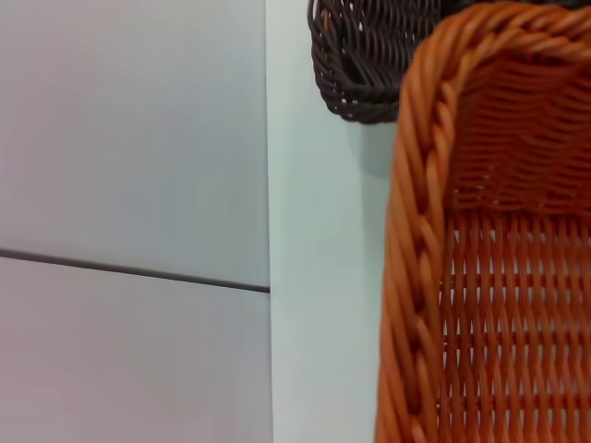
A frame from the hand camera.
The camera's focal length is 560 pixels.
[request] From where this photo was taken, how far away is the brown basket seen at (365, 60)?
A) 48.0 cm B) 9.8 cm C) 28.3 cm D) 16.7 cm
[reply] C
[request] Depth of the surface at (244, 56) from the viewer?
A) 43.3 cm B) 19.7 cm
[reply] A
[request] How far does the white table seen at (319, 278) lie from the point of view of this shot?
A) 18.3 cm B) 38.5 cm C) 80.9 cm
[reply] B
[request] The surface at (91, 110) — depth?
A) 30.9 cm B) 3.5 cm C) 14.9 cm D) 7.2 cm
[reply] A
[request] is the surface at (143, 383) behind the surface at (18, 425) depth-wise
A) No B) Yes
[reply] B
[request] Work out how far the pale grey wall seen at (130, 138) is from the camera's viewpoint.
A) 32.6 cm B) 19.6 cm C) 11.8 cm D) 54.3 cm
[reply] A
